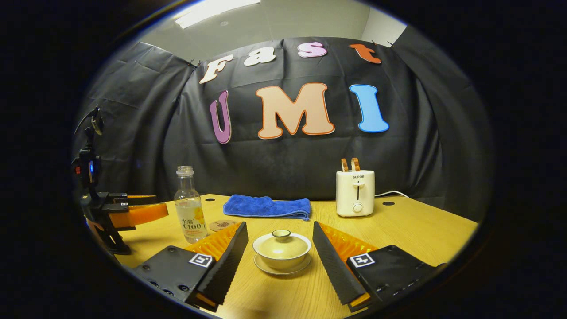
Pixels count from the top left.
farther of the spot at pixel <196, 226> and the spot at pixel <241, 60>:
the spot at pixel <241, 60>
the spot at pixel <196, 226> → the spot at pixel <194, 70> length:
138.9cm
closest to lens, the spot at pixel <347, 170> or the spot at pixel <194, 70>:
the spot at pixel <347, 170>
